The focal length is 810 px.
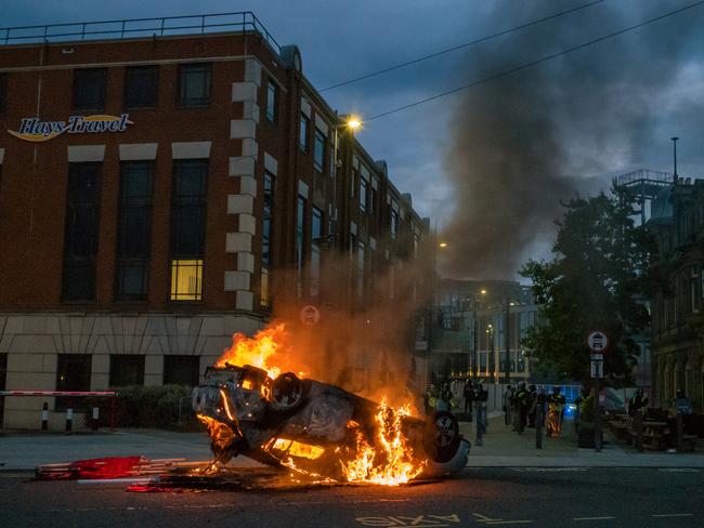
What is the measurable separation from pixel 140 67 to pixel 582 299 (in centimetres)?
1642

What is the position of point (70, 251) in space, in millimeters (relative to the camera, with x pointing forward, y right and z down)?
(27000, -9352, -414)

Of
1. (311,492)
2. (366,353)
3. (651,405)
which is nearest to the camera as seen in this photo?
(311,492)

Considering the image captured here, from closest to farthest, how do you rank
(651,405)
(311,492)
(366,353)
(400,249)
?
(311,492) < (366,353) < (400,249) < (651,405)

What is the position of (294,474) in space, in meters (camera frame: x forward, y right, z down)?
(12.21, -0.87, 3.17)

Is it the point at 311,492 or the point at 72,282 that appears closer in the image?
the point at 311,492

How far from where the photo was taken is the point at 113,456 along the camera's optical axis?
15.6 m

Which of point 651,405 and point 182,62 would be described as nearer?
point 182,62

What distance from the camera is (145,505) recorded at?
9.59 m

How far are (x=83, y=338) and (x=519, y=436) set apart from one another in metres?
14.1

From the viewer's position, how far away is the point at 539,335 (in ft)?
101

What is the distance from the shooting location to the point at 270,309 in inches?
1100

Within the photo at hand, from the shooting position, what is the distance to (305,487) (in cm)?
1145

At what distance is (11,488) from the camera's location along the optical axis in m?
11.1

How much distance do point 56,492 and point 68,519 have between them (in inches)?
86.3

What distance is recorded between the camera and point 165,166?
2675 centimetres

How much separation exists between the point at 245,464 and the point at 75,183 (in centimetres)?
1564

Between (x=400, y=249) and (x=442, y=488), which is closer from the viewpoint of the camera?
(x=442, y=488)

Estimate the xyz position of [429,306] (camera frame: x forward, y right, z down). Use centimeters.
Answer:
(2825, 270, 149)

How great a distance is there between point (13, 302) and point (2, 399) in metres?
3.21

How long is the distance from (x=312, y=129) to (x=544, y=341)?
12340 millimetres

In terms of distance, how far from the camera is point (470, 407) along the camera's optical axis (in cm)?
3247

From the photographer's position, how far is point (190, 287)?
86.1ft
